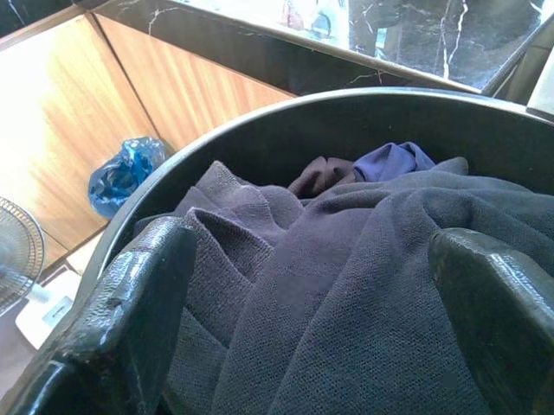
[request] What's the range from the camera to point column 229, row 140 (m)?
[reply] 0.250 m
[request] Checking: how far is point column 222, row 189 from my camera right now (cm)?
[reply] 22.2 cm
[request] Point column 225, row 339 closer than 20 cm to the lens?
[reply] Yes
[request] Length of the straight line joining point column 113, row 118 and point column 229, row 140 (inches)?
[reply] 43.1 in
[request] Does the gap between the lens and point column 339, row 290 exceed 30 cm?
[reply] No
